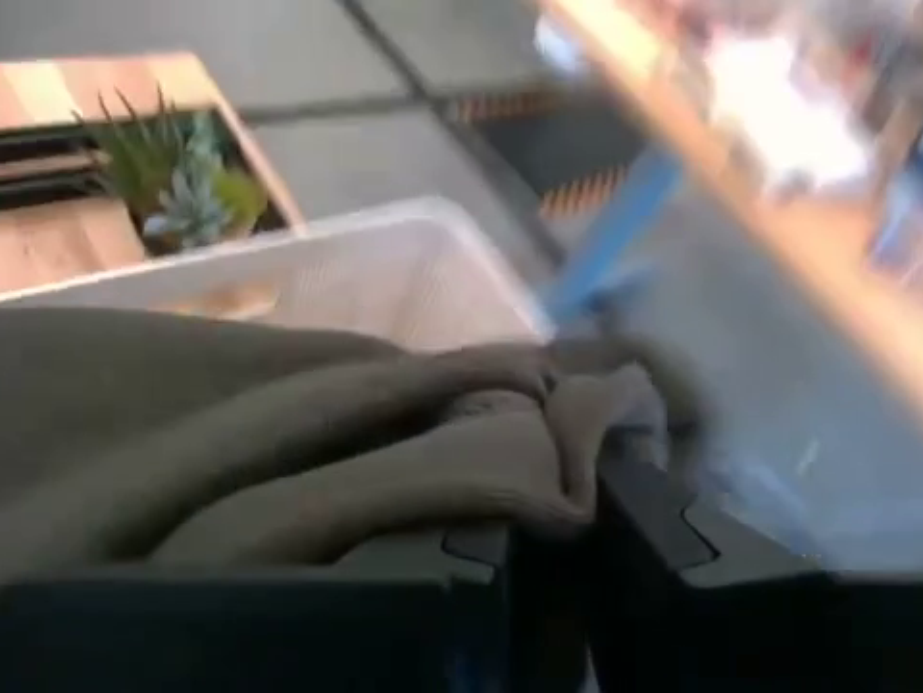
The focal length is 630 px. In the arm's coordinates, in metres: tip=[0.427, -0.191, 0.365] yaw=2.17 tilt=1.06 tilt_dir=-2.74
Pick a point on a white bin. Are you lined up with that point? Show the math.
White bin: pixel (360, 270)
Spot straight below the gripper: below the picture
Offset right in the picture ≈ -0.023 m
Offset up in the picture ≈ 0.217 m
Picture right, in the arm's axes = (cos(yaw), sin(yaw)) = (cos(2.17), sin(2.17)) = (-0.564, 0.826)
Picture up, in the arm's axes = (-sin(yaw), cos(yaw)) = (-0.826, -0.564)
Move = offset right * picture right + offset up * picture up = -0.023 * (-0.564, 0.826) + 0.217 * (-0.826, -0.564) = (-0.166, -0.141) m
Goal = tip + move = (0.427, -0.191) + (-0.166, -0.141) = (0.261, -0.332) m
Distance to move = sqrt((-0.166)^2 + (-0.141)^2) = 0.218 m
Lined up (within 0.02 m)? 0.218 >= 0.02, so no
